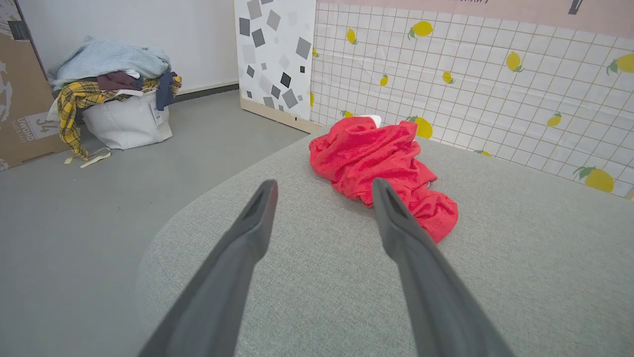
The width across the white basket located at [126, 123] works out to 21.5 cm.
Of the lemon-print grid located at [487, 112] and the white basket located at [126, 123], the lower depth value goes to the lemon-print grid.
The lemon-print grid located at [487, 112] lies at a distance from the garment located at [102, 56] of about 146.7 cm.
